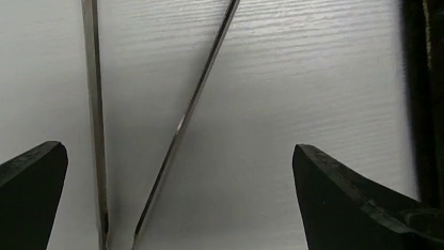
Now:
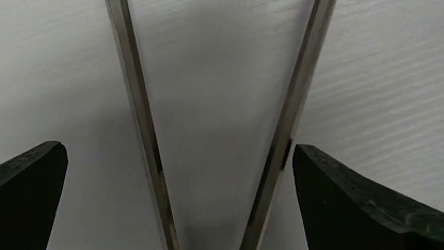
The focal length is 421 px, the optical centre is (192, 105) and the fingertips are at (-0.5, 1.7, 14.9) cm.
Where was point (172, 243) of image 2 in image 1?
[102, 196]
